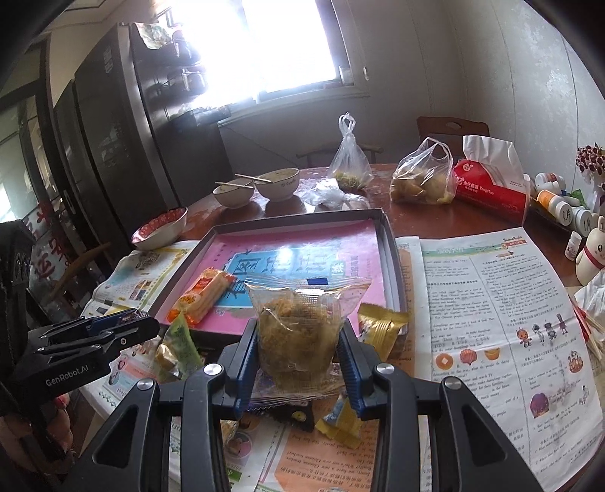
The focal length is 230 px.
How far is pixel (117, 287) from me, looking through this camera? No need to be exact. Maybe 15 in.
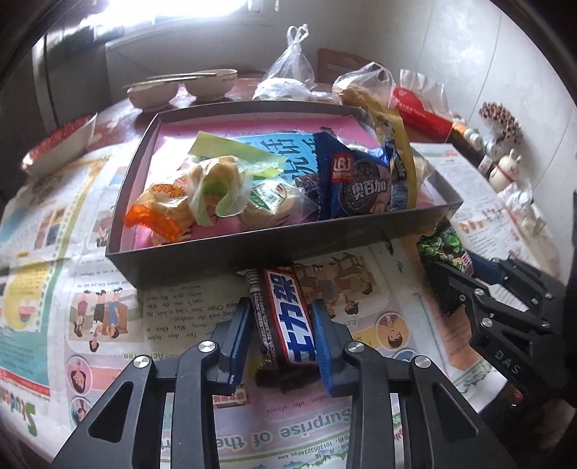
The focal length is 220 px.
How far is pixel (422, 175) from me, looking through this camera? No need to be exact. Maybe 7 in.
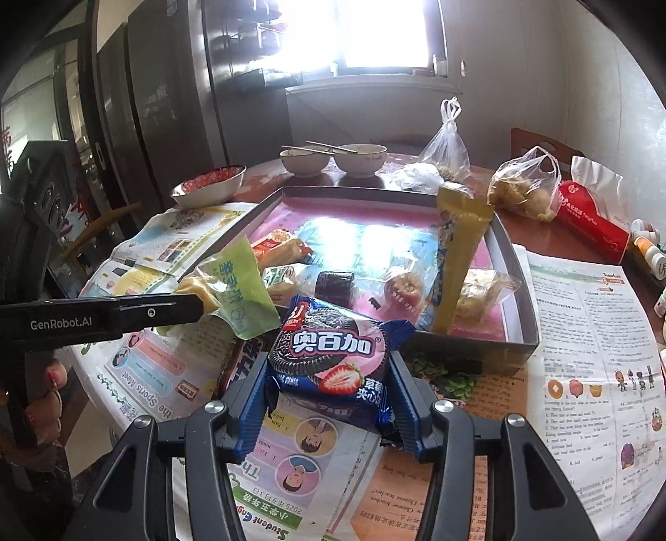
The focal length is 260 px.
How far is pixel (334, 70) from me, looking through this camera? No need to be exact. Maybe 38 in.
